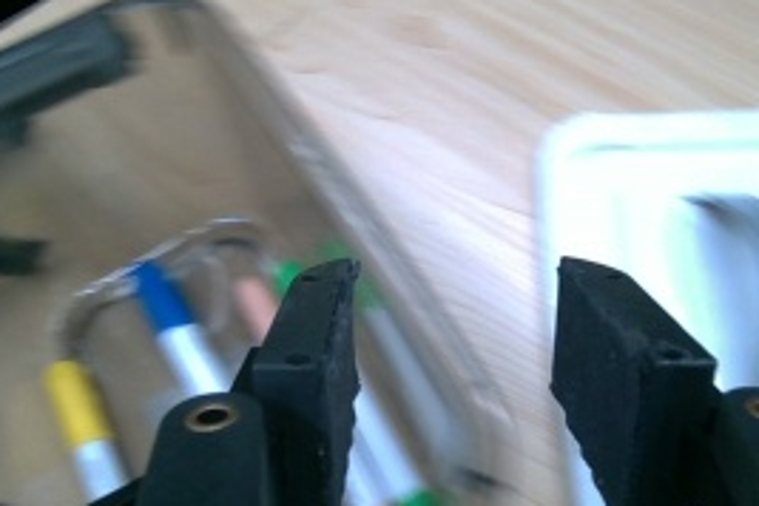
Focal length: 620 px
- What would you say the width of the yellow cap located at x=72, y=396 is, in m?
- Approximately 0.019 m
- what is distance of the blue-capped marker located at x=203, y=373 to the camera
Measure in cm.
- Approximately 27.7 cm
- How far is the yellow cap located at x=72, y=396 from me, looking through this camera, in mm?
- Approximately 276 mm
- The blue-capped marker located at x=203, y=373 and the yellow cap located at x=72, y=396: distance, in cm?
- Approximately 6.0 cm
